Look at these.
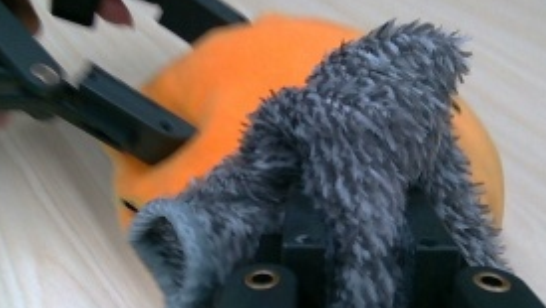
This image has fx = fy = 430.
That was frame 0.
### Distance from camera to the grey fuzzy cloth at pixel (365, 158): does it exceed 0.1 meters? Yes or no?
no

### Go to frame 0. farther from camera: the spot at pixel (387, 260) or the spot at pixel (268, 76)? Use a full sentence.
Checking the spot at pixel (387, 260) against the spot at pixel (268, 76), the farther from the camera turns out to be the spot at pixel (268, 76).

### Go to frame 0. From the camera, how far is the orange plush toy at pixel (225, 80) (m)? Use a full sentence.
From where the picture was taken, the orange plush toy at pixel (225, 80) is about 0.126 meters away.

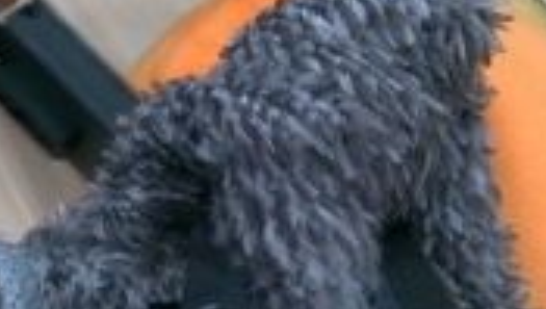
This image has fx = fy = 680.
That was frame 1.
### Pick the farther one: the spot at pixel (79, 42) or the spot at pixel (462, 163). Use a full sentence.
For the spot at pixel (79, 42) versus the spot at pixel (462, 163), the deeper object is the spot at pixel (79, 42).

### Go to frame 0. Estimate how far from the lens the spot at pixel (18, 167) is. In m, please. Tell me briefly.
The spot at pixel (18, 167) sits 0.232 meters from the camera.

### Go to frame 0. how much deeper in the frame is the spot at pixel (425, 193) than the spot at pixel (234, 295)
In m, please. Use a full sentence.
The difference in camera distance, the spot at pixel (425, 193) minus the spot at pixel (234, 295), is 0.022 meters.

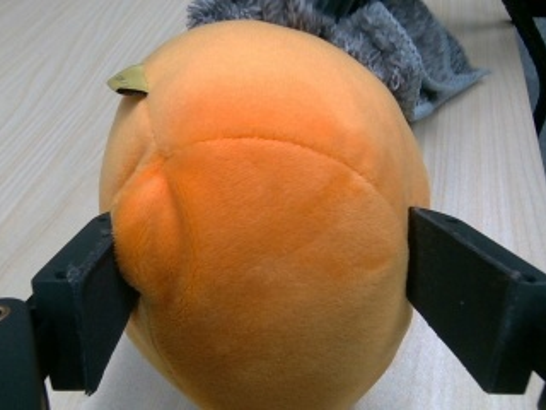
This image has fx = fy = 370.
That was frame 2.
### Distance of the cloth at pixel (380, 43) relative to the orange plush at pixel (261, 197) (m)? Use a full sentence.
The real-world distance between the orange plush at pixel (261, 197) and the cloth at pixel (380, 43) is approximately 0.122 meters.

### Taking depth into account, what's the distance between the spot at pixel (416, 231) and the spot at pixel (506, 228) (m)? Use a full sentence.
distance from the spot at pixel (416, 231) to the spot at pixel (506, 228) is roughly 0.129 meters

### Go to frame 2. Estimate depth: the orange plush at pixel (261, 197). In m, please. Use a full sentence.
The orange plush at pixel (261, 197) has a depth from the camera of 0.069 meters.

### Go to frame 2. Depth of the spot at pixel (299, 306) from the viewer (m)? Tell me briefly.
The spot at pixel (299, 306) sits 0.071 meters from the camera.

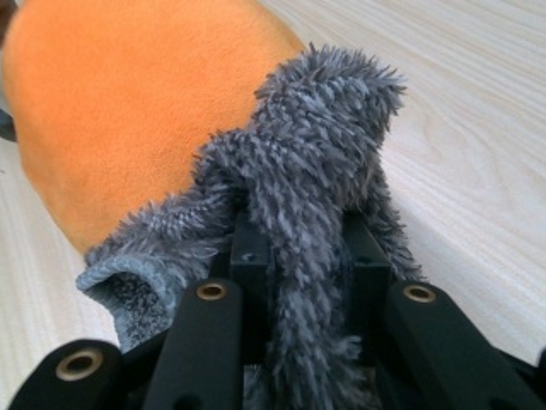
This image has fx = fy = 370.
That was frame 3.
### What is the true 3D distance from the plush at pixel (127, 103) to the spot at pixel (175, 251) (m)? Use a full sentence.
In the real scene, the plush at pixel (127, 103) and the spot at pixel (175, 251) are separated by 0.065 meters, point to point.

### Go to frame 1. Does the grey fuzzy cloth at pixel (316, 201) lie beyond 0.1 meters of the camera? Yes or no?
no

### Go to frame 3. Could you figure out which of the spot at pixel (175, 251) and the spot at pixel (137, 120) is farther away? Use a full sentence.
From the camera's viewpoint, the farther of the spot at pixel (175, 251) and the spot at pixel (137, 120) is the spot at pixel (137, 120).

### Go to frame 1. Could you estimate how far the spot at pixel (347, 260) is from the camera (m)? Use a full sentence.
Seen from the camera, the spot at pixel (347, 260) lies at a depth of 0.079 meters.

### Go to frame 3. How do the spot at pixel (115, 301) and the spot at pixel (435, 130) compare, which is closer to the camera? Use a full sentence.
Looking at the spot at pixel (115, 301) and the spot at pixel (435, 130), the camera sits closer to the spot at pixel (115, 301).

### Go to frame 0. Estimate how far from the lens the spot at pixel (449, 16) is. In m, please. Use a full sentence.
The spot at pixel (449, 16) appears at a camera distance of 0.328 meters.

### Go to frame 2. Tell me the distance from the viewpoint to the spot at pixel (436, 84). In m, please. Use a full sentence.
In camera coordinates, the spot at pixel (436, 84) has a depth of 0.225 meters.

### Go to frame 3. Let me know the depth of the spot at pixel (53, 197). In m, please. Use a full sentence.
The camera is separated from the spot at pixel (53, 197) by 0.129 meters.

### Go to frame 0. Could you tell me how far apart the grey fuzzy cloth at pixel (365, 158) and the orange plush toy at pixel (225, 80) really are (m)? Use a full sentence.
The actual distance between the grey fuzzy cloth at pixel (365, 158) and the orange plush toy at pixel (225, 80) is close to 0.060 meters.

